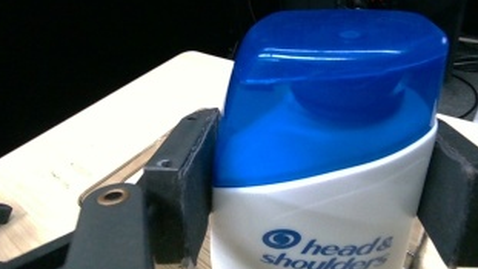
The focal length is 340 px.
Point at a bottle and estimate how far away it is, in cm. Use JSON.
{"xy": [328, 128], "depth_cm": 7.0}
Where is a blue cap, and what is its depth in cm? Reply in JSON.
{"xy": [338, 73], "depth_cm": 6.7}
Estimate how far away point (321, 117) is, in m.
0.07
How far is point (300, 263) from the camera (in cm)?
8.2
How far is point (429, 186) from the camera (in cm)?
8.5
